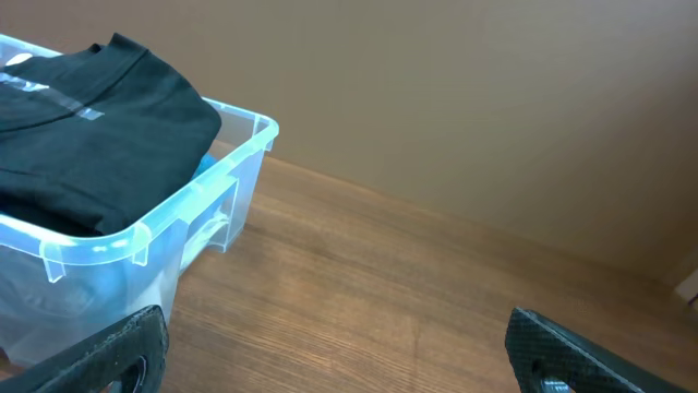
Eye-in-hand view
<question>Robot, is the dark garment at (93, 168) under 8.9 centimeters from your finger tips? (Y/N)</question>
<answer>N.</answer>
